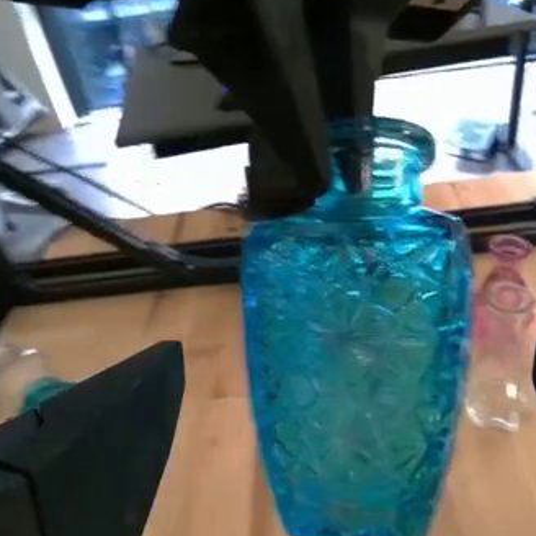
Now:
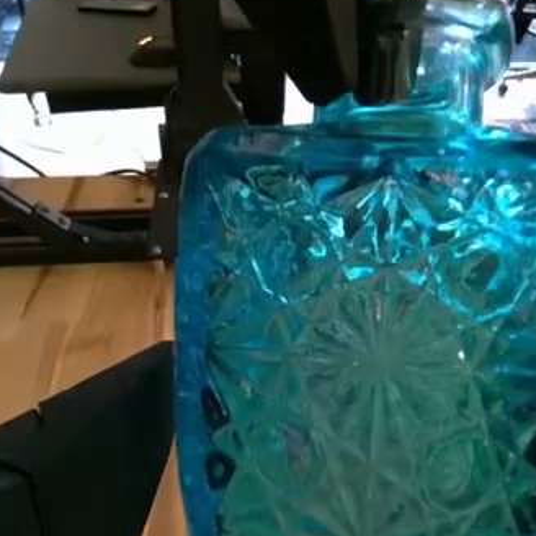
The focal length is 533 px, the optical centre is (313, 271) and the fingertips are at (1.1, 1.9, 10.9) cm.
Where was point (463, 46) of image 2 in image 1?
[401, 155]
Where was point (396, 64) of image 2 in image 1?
[361, 171]
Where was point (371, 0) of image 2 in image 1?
[340, 137]
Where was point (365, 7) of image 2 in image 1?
[332, 141]
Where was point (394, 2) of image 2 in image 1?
[354, 138]
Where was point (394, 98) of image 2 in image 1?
[362, 189]
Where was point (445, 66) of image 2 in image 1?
[391, 167]
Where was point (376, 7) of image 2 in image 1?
[344, 140]
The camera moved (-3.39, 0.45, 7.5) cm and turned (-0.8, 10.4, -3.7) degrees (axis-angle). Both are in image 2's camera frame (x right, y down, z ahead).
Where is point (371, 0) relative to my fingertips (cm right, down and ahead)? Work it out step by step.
Match in image 1: (340, 137)
Lens distortion: small
Corrected for the turn = (340, 137) rotated by (0.8, -10.4, 3.7) degrees = (252, 127)
Disparity in y = 127 − 0 = 127 px
Pixels from centre = 127 − 271 = -144 px
Depth = (focal length × move down − pixels from centre × move ahead) ÷ disparity = (533 × 0.45 − (-144) × 7.5) ÷ 127 = (239.85 − (-1080)) ÷ 127 = 1319.85 ÷ 127 = 10.4 cm
Right of the camera = (x − centre x) × depth ÷ focal length = (371 − 313) × 10.4 ÷ 533 = 1.1 cm
Down from the camera = (y − centre y) × depth ÷ focal length = (0 − 271) × 10.4 ÷ 533 = -5.3 cm
Offset = (right, down, depth) − fingertips = (1.1, -5.3, 10.4) − (1.1, 1.9, 10.9) = (0.0, -7.2, -0.5) cm
Would closing now pinch that exact spot? no
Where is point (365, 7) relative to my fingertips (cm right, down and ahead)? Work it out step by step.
Match in image 1: (332, 141)
Lens distortion: small
Corrected for the turn = (332, 141) rotated by (0.8, -10.4, 3.7) degrees = (243, 130)
Disparity in y = 130 − 7 = 123 px
Pixels from centre = 130 − 271 = -141 px
Depth = (focal length × move down − pixels from centre × move ahead) ÷ disparity = (533 × 0.45 − (-141) × 7.5) ÷ 123 = (239.85 − (-1057.5)) ÷ 123 = 1297.35 ÷ 123 = 10.5 cm
Right of the camera = (x − centre x) × depth ÷ focal length = (365 − 313) × 10.5 ÷ 533 = 1.0 cm
Down from the camera = (y − centre y) × depth ÷ focal length = (7 − 271) × 10.5 ÷ 533 = -5.2 cm
Offset = (right, down, depth) − fingertips = (1.0, -5.2, 10.5) − (1.1, 1.9, 10.9) = (-0.1, -7.1, -0.4) cm
Would closing now pinch that exact spot? no
